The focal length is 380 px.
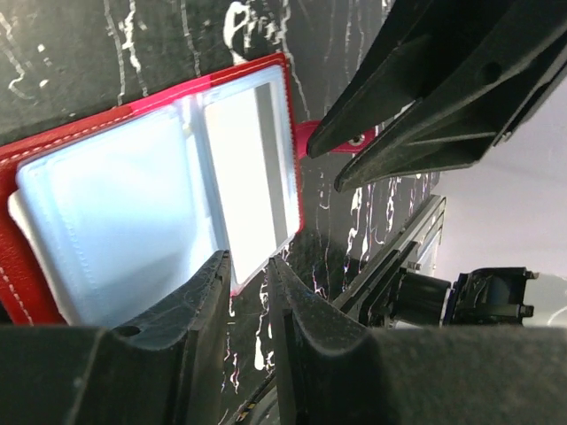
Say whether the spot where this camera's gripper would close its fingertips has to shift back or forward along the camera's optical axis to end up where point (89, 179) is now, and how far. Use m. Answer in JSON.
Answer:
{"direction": "back", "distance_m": 0.041}

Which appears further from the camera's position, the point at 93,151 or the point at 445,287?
the point at 445,287

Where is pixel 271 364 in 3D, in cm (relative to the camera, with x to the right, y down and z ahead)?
(-0.8, 10.0, 25.0)

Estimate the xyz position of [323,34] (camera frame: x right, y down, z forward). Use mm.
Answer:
(24, -109, 237)

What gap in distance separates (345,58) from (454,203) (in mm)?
511

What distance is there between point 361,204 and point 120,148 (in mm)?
262

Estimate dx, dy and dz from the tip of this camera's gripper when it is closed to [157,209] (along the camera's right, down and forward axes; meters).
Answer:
(-0.031, -0.020, -0.013)

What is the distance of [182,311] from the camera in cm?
8.6

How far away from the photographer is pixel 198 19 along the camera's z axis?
0.485 feet

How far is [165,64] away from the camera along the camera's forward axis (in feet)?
0.449

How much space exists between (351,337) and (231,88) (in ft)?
0.400

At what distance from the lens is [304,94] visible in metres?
0.228

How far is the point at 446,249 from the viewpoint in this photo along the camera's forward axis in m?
0.738

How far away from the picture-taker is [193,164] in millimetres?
145

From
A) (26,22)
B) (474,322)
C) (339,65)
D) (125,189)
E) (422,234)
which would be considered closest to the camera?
(26,22)

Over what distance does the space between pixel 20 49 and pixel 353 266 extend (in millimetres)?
309

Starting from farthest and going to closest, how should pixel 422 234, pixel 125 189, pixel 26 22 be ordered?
pixel 422 234 → pixel 125 189 → pixel 26 22

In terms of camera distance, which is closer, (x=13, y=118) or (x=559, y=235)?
(x=13, y=118)

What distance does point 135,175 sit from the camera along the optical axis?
4.85 inches

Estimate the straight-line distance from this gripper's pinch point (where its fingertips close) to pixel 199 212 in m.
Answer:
0.029

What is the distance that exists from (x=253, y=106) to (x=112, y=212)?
83 mm

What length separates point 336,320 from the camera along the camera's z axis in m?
0.083

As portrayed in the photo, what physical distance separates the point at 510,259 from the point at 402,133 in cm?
61.5

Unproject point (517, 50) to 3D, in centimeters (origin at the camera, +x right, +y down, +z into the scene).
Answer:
(8.6, -6.0, 14.7)

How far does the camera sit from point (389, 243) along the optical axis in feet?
1.499

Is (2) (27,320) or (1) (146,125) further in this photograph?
(1) (146,125)

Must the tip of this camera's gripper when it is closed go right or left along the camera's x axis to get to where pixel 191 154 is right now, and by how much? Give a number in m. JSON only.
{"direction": "left", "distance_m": 0.021}
